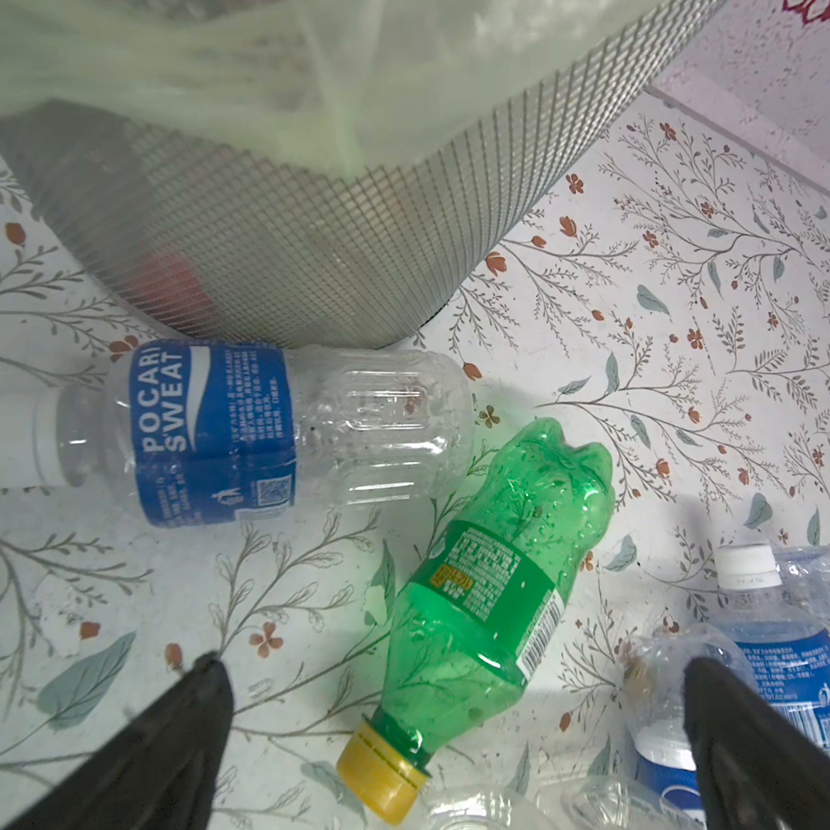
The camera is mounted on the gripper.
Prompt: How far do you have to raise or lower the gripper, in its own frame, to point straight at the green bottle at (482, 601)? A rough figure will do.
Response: Move the gripper 0.05 meters down.

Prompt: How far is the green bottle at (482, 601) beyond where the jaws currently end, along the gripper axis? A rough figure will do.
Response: The green bottle at (482, 601): 0.07 meters.

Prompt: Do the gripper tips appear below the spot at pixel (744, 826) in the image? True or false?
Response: False.

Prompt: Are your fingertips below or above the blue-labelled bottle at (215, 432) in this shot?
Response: The fingertips appear below the blue-labelled bottle at (215, 432) in the shot.

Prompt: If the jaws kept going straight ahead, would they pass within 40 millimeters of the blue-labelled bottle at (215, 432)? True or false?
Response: false

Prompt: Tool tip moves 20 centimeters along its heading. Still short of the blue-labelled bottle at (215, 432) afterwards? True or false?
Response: false

